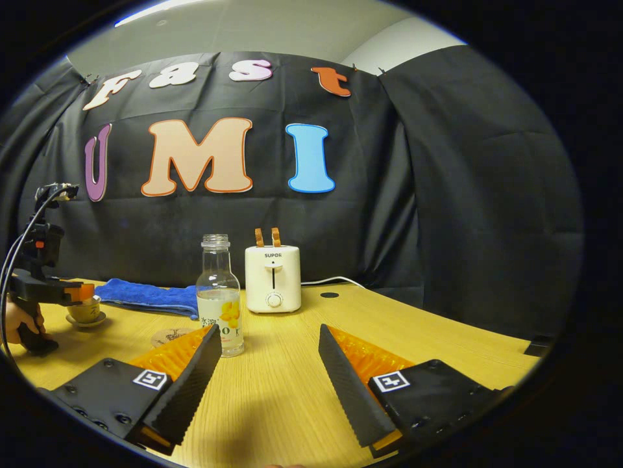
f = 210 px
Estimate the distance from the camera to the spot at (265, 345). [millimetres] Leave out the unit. 302
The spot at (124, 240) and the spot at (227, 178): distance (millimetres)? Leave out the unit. 464
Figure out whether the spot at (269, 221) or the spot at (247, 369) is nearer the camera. spot at (247, 369)
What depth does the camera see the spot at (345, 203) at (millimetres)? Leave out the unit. 745
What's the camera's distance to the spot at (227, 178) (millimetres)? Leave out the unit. 626
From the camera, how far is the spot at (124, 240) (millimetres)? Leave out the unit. 520
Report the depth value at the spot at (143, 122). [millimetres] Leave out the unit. 497
